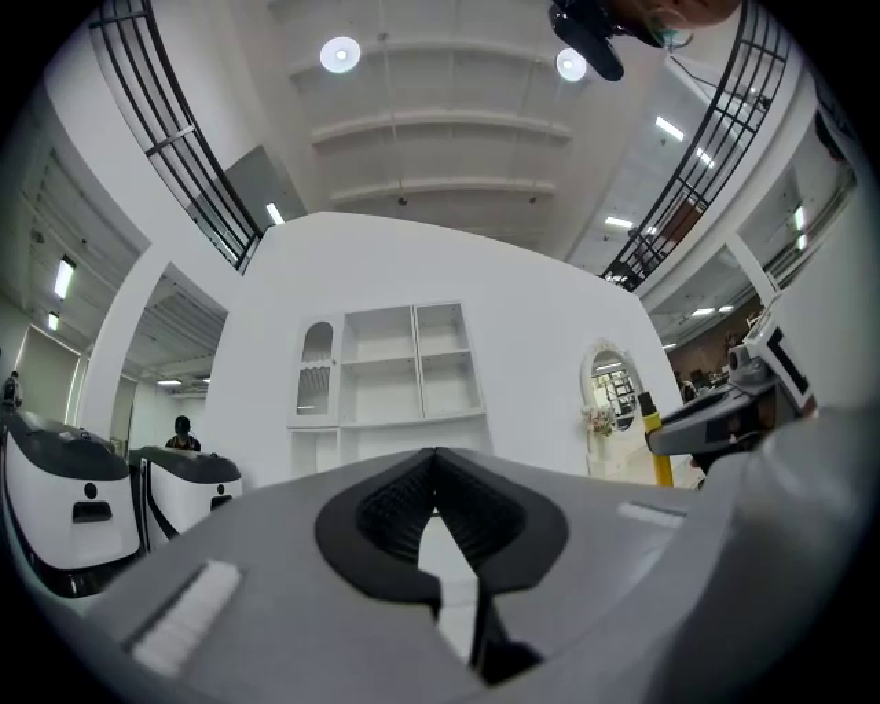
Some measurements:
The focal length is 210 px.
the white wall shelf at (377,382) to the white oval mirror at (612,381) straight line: 64.2 in.
